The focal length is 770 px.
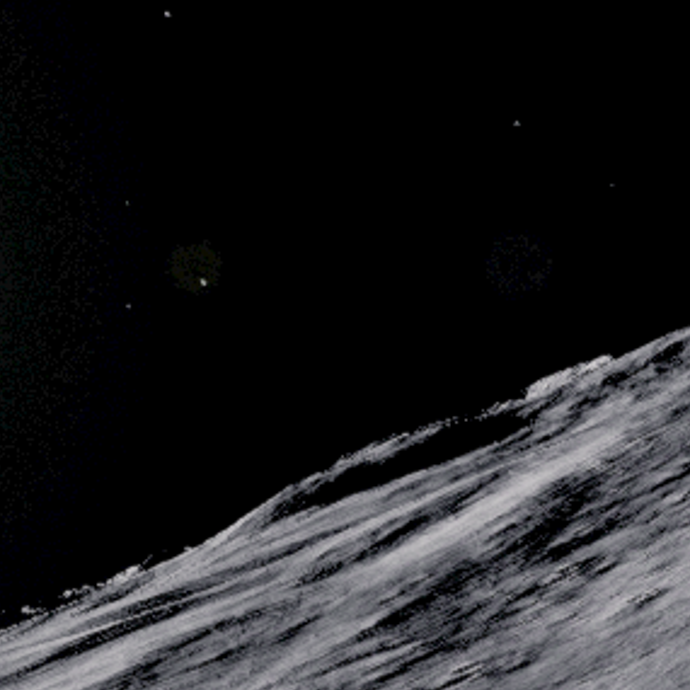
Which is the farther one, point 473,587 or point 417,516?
point 417,516

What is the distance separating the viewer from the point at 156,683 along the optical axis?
29.7 m

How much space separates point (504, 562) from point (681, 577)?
10037 mm

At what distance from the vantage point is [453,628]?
2328 centimetres

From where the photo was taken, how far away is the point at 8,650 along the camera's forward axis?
76.2m

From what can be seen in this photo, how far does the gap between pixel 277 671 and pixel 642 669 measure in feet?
45.7

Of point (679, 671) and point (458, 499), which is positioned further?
point (458, 499)

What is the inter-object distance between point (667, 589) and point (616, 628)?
2.29 m

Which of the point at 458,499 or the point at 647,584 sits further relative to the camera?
the point at 458,499

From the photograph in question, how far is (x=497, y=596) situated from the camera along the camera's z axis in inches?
978

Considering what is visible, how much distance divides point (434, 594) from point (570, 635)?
10.7m

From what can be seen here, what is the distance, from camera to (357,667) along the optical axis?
22502 millimetres

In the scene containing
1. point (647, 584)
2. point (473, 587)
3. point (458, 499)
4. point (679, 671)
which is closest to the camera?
point (679, 671)

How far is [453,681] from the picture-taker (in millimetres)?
17797

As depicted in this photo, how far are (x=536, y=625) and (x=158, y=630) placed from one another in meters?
31.1

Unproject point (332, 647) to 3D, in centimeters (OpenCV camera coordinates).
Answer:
(-42, 953, 2588)

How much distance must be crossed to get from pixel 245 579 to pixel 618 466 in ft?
107

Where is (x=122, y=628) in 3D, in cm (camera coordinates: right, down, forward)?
(-1552, 1937, 5585)

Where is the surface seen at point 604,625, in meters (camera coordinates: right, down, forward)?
(5.75, 6.15, 18.08)

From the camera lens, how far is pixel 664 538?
24.0 metres

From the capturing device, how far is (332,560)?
53.2 metres

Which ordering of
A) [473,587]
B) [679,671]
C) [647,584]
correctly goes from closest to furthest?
1. [679,671]
2. [647,584]
3. [473,587]

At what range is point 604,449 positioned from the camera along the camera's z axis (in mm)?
46028
